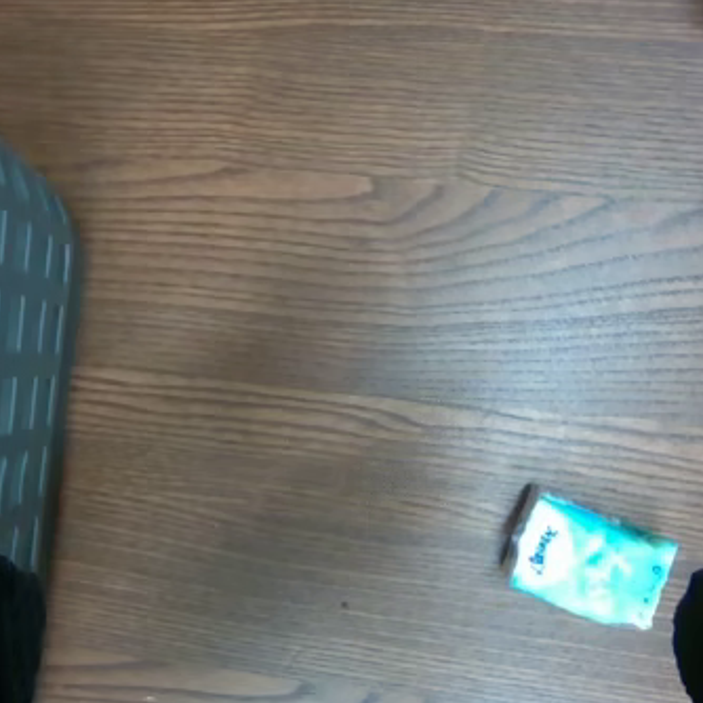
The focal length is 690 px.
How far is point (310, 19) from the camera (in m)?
0.392
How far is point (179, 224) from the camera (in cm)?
39.4
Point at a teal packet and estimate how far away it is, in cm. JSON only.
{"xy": [586, 563], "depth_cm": 34.3}
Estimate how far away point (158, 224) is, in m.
0.395
